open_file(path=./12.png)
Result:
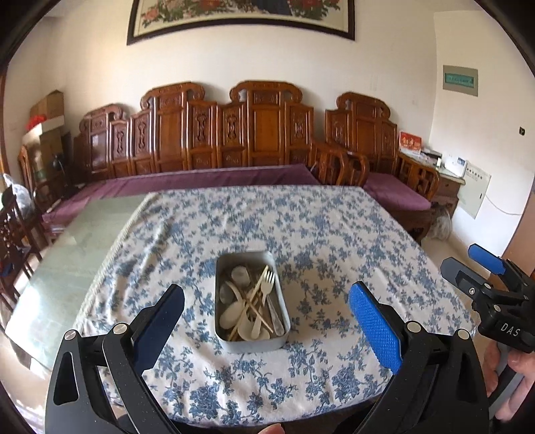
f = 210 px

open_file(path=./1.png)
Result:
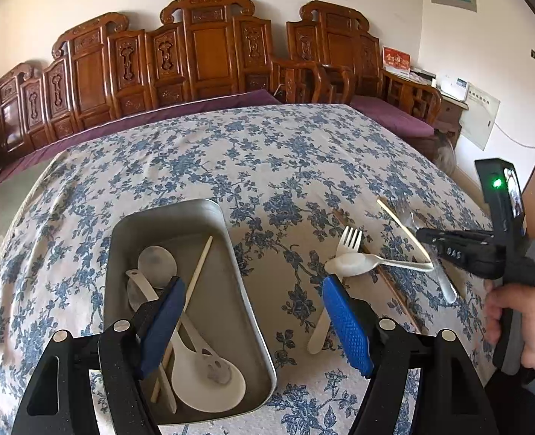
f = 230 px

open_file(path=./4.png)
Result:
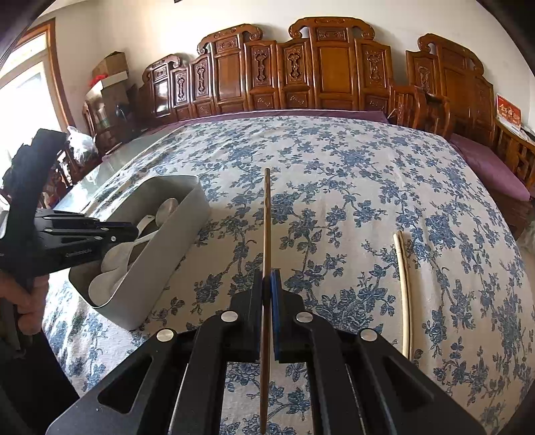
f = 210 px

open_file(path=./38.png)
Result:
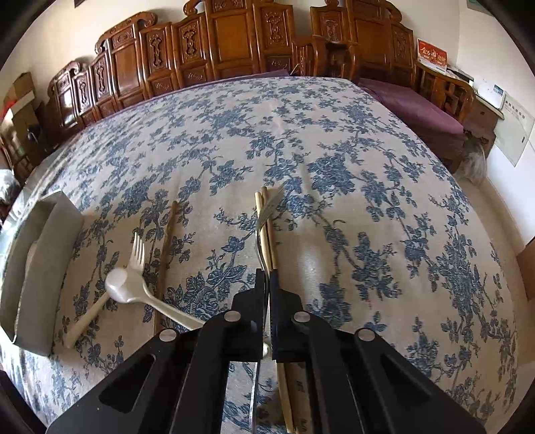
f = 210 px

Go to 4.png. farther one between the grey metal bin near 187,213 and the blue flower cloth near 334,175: blue flower cloth
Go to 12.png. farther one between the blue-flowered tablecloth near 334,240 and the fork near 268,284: blue-flowered tablecloth
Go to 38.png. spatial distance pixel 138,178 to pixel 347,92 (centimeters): 46.4
